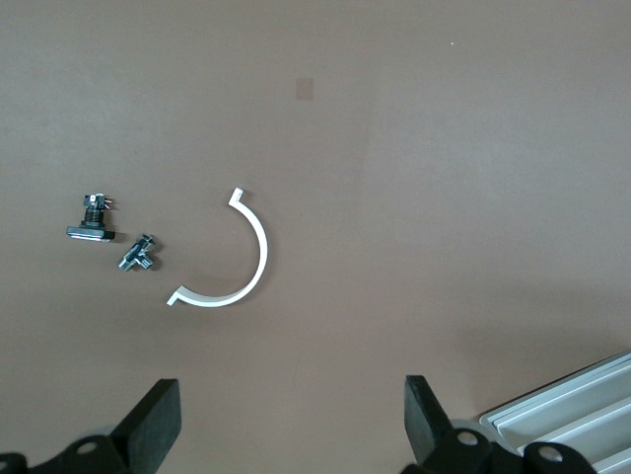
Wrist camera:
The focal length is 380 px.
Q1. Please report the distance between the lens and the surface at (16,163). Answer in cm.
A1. 53.2 cm

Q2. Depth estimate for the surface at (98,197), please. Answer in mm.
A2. 537 mm

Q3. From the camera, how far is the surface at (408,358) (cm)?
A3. 59.1 cm

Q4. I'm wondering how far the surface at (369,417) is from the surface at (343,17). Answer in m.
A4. 0.592 m

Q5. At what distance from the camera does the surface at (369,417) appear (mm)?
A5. 603 mm

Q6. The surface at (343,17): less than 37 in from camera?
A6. yes

